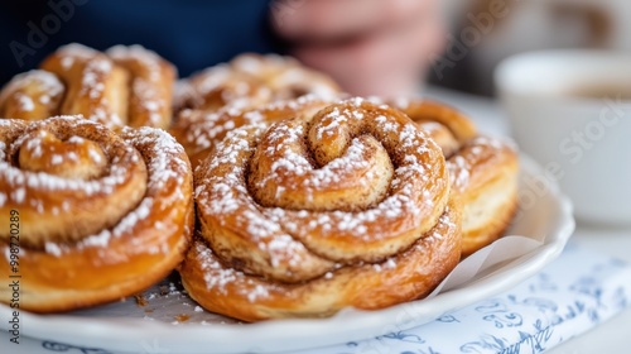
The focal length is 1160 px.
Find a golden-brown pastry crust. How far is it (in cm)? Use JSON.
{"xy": [322, 215], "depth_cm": 41.9}
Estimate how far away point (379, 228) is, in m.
0.41
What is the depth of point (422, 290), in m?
0.42
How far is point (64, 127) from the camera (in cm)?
43.6
